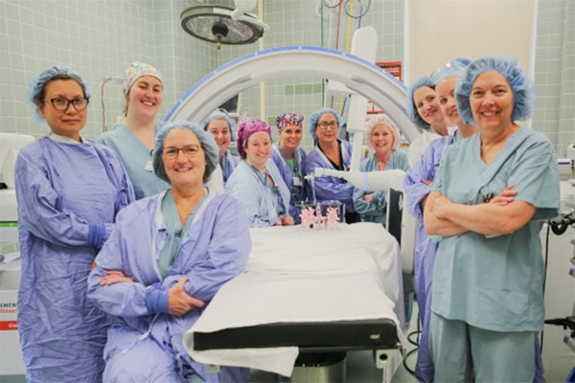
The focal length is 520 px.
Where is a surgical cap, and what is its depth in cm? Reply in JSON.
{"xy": [512, 78], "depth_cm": 160.4}
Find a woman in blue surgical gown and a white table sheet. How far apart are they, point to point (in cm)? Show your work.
Woman in blue surgical gown: at (139, 127), depth ≈ 219.2 cm
White table sheet: at (305, 288), depth ≈ 159.0 cm
Difference across the image ≈ 88.5 cm
Depth difference = 219.2 - 159.0 = 60.2 cm
Distance = √(difference across the image² + depth difference²) = √(88.5² + 60.2²) = 107.0 cm
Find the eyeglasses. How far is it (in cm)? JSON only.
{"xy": [67, 103], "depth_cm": 190.5}
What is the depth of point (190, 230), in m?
1.77
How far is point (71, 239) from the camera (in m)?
1.82
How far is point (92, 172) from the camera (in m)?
1.93
